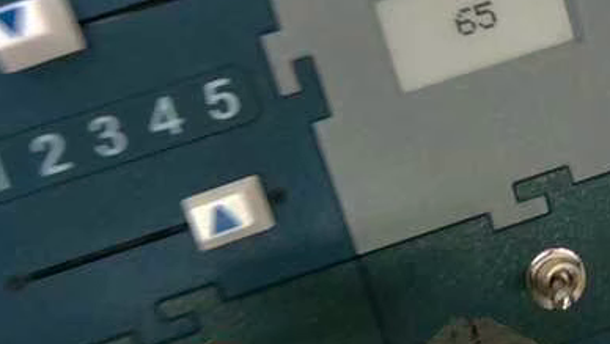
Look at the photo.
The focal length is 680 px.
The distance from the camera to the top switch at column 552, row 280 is 7 inches.
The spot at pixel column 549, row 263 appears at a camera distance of 7 inches.
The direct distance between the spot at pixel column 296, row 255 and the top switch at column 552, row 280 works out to 3 inches.
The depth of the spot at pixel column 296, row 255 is 7 inches.
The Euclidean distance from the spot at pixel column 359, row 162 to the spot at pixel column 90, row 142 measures 3 inches.
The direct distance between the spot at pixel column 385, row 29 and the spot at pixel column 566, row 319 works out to 4 inches.
